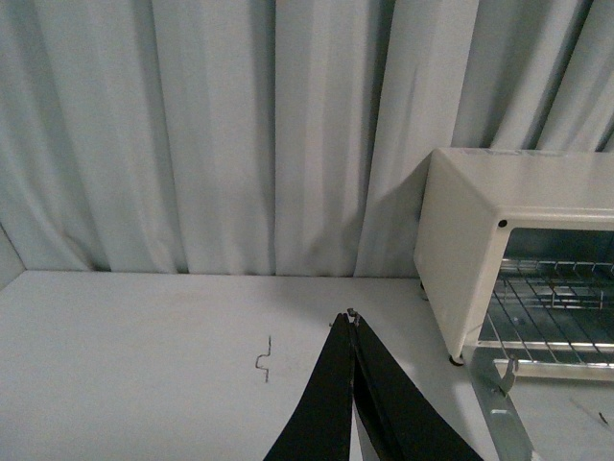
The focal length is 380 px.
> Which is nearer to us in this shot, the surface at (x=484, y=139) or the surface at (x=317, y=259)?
The surface at (x=484, y=139).
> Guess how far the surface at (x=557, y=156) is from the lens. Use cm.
46.4 centimeters.
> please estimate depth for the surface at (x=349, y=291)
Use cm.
54.5 centimeters.
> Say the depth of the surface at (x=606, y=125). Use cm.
46.9 centimeters.
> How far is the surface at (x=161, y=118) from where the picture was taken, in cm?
46.8 centimeters.
